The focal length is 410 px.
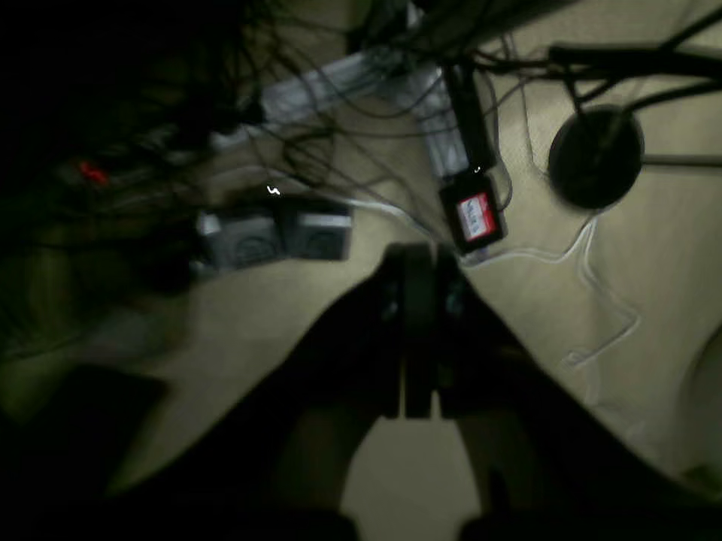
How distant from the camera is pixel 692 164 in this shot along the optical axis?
221mm

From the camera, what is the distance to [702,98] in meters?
0.208

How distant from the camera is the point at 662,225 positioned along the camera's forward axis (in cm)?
23.2

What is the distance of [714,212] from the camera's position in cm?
23.1

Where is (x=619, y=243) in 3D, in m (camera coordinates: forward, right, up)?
(0.232, 0.158, 0.017)

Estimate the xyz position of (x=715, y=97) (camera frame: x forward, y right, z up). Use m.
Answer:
(0.208, 0.202, 0.099)

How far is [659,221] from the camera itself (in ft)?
0.756

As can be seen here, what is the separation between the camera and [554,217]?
23.1 cm

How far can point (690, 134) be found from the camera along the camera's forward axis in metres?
0.214

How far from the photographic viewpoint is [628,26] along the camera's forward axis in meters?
0.198

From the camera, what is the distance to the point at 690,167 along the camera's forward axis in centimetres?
22.1
